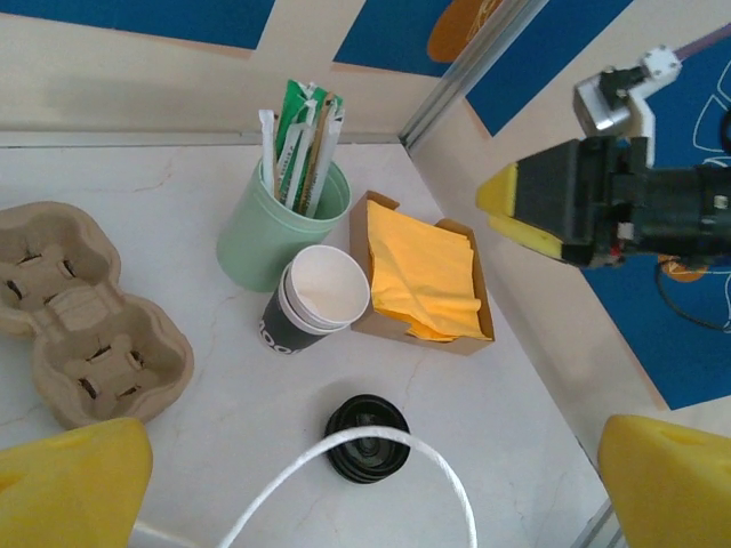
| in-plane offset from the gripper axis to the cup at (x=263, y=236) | left 112 mm, down 97 mm |
